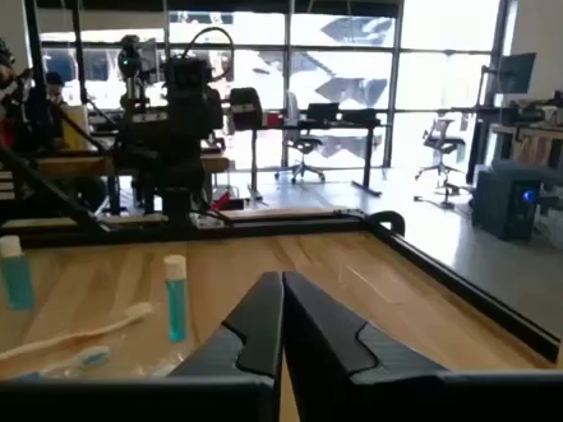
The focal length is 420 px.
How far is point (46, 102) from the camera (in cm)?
175.4
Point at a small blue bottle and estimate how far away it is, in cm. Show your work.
Pixel: (14, 268)
Endpoints: (8, 236), (22, 309)
Size in pixels = sqrt((22 - 8)^2 + (309 - 236)^2) = 74 px
Actual size ≈ 9.3 cm
Depth = focal length * actual size / size in pixels = 420 * 9.3 / 74 = 52.8 cm
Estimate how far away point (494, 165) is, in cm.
331.6
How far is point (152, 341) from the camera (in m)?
0.441
